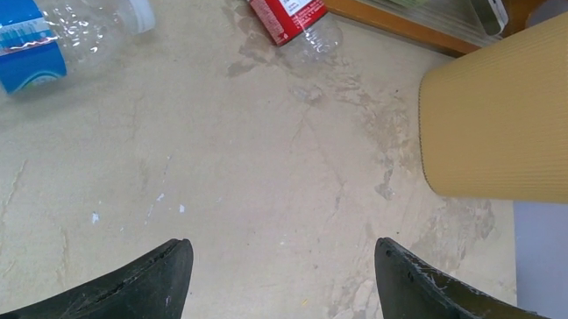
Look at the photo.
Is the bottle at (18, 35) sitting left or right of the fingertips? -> left
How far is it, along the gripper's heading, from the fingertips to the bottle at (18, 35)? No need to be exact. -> The bottle at (18, 35): 14 centimeters.
